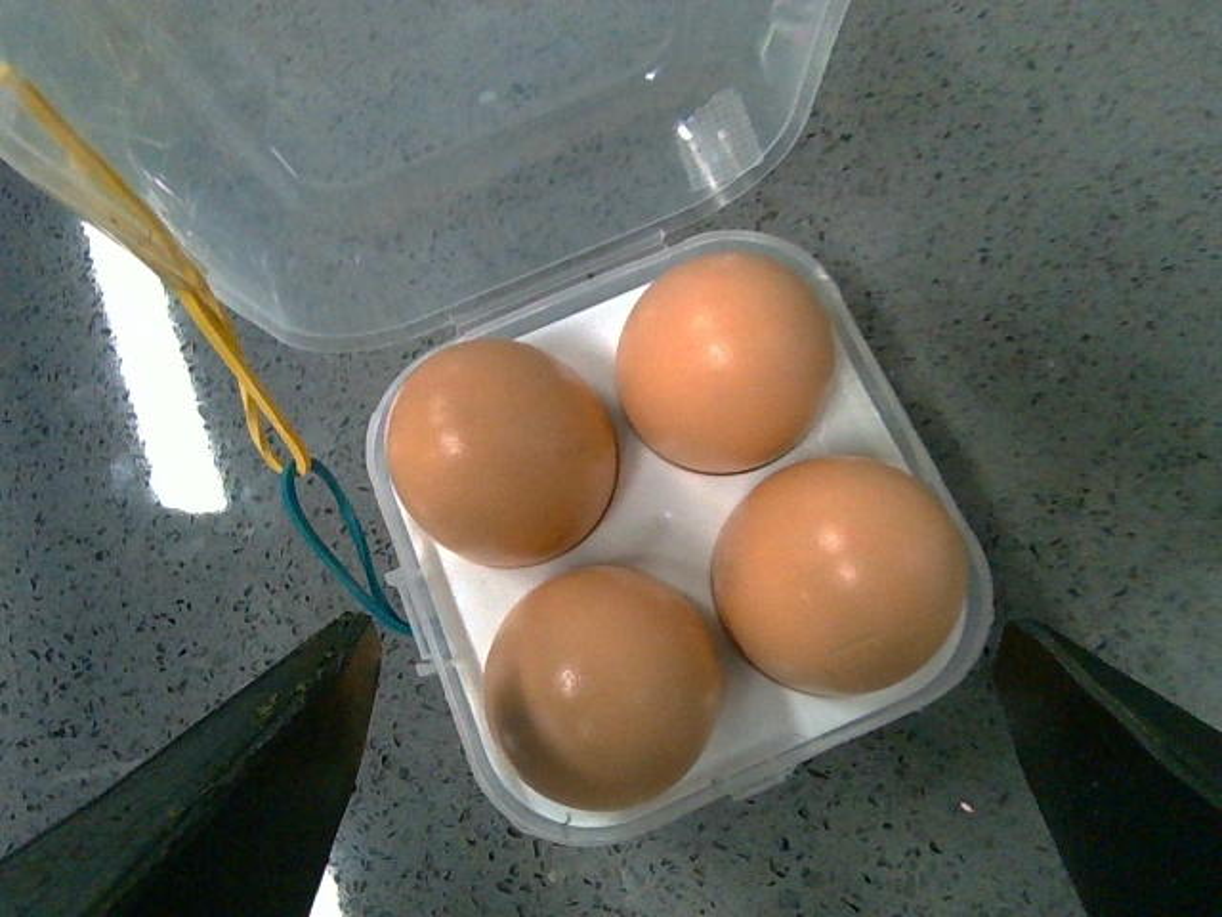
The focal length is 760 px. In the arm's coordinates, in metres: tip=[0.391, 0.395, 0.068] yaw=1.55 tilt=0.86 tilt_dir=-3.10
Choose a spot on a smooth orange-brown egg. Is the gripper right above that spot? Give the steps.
Smooth orange-brown egg: pixel (602, 684)
Going straight down, the gripper lands at: (670, 654)
Offset right in the picture ≈ -0.011 m
Offset up in the picture ≈ -0.005 m
Picture right, in the arm's axes = (cos(yaw), sin(yaw)) = (cos(1.55), sin(1.55)) = (0.021, 1.000)
Picture up, in the arm's axes = (-sin(yaw), cos(yaw)) = (-1.000, 0.021)
Move = offset right × picture right + offset up × picture up = -0.011 × (0.021, 1.000) + (-0.005) × (-1.000, 0.021) = (0.005, -0.011) m
New position = tip + move = (0.391, 0.395) + (0.005, -0.011) = (0.396, 0.384) m
Length of the move = √(0.005² + (-0.011)²) = 0.012 m
Lined up (within 0.02 m)? 0.012 < 0.02, so yes
